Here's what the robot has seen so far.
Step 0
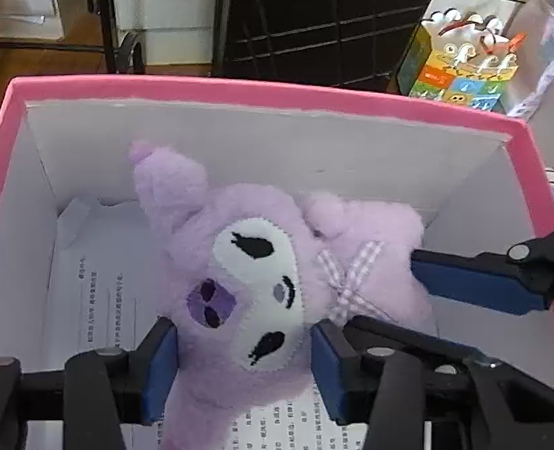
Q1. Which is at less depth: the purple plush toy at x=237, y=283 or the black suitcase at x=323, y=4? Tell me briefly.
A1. The purple plush toy is nearer the lens.

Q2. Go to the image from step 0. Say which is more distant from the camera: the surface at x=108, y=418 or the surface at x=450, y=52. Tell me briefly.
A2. The surface at x=450, y=52 is further away.

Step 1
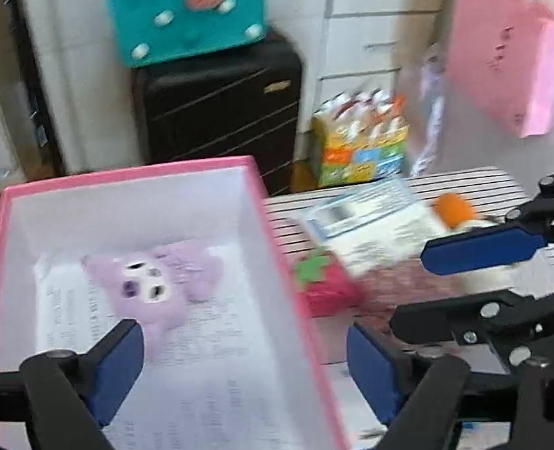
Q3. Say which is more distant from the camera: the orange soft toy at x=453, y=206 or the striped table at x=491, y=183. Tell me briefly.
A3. The striped table is the farther one.

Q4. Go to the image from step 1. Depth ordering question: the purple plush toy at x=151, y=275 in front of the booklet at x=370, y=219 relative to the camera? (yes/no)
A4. yes

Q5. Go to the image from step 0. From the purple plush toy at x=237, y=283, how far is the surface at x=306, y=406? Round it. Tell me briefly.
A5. They're about 10 cm apart.

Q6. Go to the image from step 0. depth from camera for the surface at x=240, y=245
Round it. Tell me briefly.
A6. Maybe 14 cm.

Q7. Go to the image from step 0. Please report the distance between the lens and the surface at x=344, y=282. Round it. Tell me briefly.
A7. I'd estimate 16 cm.

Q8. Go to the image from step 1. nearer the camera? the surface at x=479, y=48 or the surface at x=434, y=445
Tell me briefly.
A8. It's the surface at x=434, y=445.

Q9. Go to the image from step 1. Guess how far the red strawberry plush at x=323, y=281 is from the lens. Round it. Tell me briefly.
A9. That's 40 cm.

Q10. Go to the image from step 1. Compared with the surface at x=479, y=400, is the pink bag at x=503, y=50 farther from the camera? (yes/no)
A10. yes

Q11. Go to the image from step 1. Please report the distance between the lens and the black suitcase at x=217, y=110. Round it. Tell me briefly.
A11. I'd estimate 95 cm.

